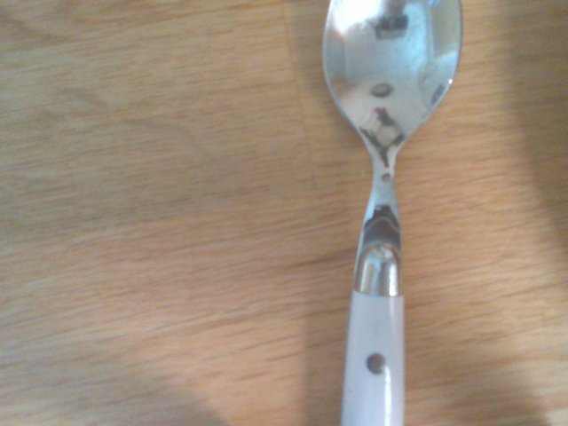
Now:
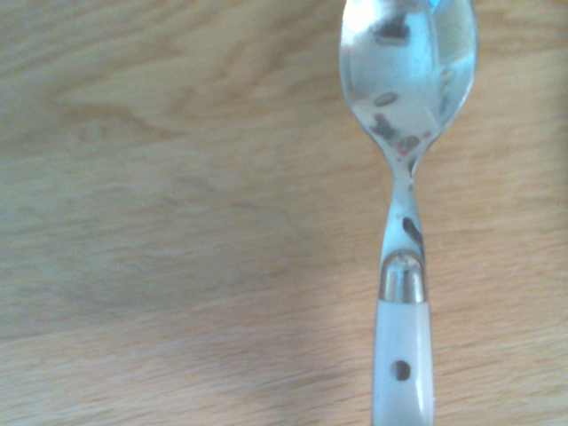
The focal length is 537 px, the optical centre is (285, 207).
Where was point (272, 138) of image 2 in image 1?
[174, 46]
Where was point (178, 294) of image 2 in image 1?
[56, 224]
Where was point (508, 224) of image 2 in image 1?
[435, 149]
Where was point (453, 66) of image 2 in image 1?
moved
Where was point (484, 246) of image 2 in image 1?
[409, 173]
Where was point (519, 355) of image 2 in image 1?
[449, 297]
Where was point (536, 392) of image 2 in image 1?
[469, 341]
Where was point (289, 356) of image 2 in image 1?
[187, 299]
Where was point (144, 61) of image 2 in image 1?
out of view
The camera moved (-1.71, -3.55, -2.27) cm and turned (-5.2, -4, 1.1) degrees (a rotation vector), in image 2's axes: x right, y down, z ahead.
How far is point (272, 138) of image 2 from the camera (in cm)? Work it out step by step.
Match in image 1: (174, 46)
Lens distortion: small
Corrected for the turn = (174, 46) rotated by (5.2, 4, -1.1) degrees = (206, -5)
Shift in y = -5 - 138 = -143 px
Pixels from centre = -5 - 207 = -212 px
Depth = (focal length * move down - pixels from centre * move ahead) / shift = (537 * (-3.55) - (-212) * (-2.27)) / (-143) = (-1906.35 - 481.24) / (-143) = -2387.59 / (-143) = 16.7 cm
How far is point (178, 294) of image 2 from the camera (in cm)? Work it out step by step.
Match in image 1: (56, 224)
Lens distortion: small
Corrected for the turn = (56, 224) rotated by (5.2, 4, -1.1) degrees = (99, 179)
Shift in y = 179 - 294 = -115 px
Pixels from centre = 179 - 207 = -28 px
Depth = (focal length * move down - pixels from centre * move ahead) / shift = (537 * (-3.55) - (-28) * (-2.27)) / (-115) = (-1906.35 - 63.56) / (-115) = -1969.91 / (-115) = 17.1 cm
